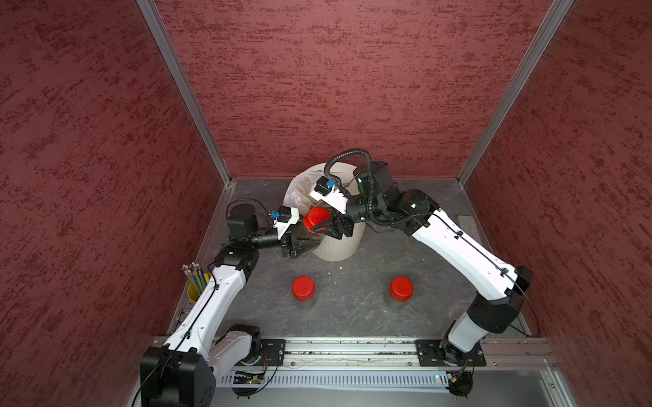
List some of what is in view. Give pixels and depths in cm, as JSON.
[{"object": "right red lid jar", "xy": [401, 288], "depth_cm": 77.0}, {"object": "left red lid jar", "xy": [304, 288], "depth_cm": 76.0}, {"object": "yellow pencil cup", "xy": [193, 270], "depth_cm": 73.8}]
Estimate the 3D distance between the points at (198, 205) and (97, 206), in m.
0.437
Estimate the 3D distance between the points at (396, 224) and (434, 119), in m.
0.730
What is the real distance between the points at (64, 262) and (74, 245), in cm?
3.8
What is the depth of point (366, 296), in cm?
87.4
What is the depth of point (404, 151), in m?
1.134
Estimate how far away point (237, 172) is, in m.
1.258
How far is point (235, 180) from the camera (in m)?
1.254
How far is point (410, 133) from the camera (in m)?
1.062
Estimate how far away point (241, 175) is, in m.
1.267
